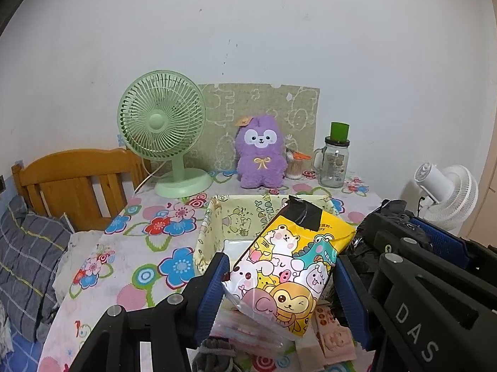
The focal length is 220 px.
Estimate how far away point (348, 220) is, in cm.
48.0
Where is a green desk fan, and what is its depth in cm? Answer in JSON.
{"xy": [162, 113], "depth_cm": 38.3}
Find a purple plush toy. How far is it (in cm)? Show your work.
Pixel: (258, 142)
Edge pixels: (238, 154), (282, 150)
Apparent size = sqrt((282 - 238)**2 + (154 - 150)**2) = 44 px
Real size ~ 12.3 cm
Depth = focal length * real size / apparent size = 220 * 12.3 / 44 = 61.5 cm
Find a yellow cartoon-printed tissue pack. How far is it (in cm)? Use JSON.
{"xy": [276, 283], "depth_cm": 10.2}
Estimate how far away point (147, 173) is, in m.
0.625
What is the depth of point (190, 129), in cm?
43.7
